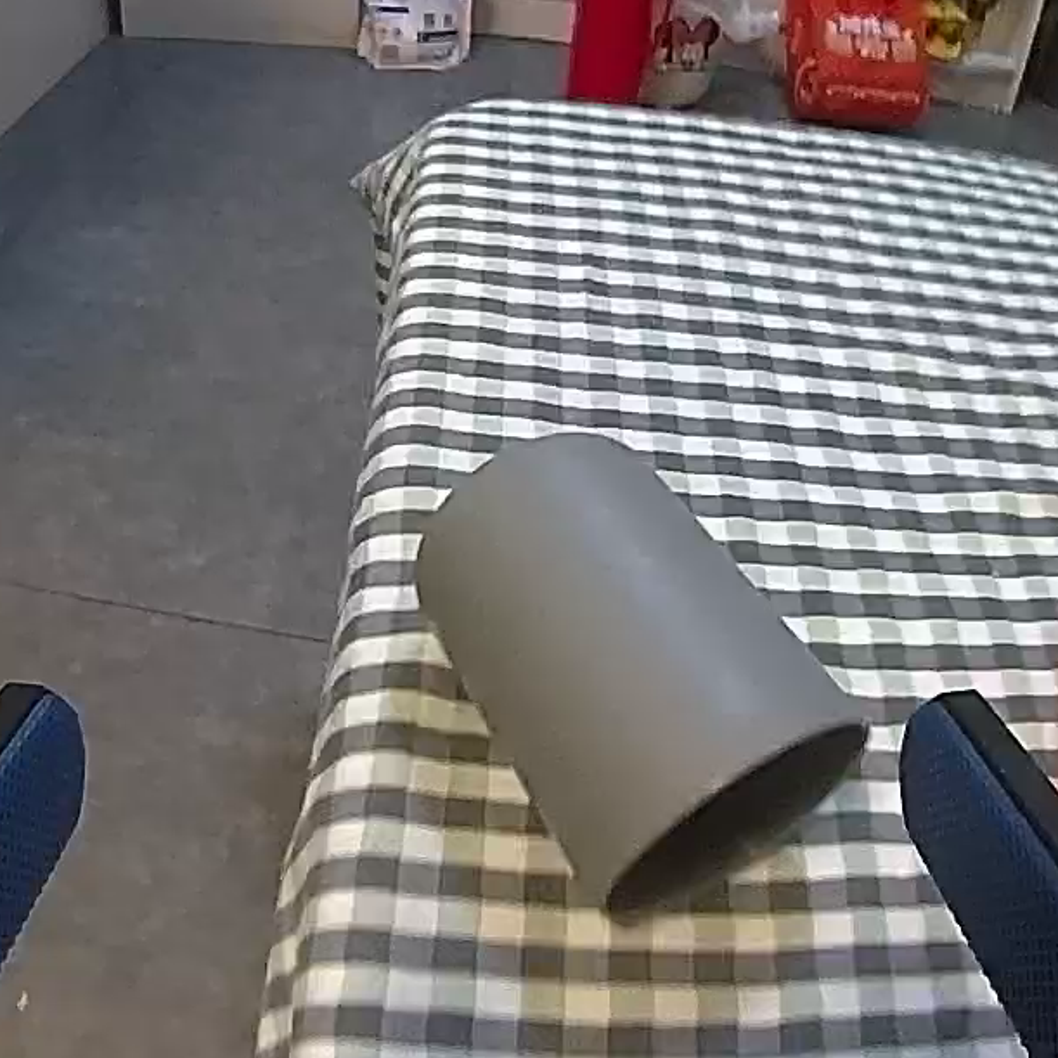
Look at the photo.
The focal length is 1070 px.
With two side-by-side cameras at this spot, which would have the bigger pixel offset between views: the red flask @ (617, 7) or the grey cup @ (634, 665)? the grey cup
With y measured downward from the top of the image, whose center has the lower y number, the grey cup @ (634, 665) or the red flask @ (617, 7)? the red flask
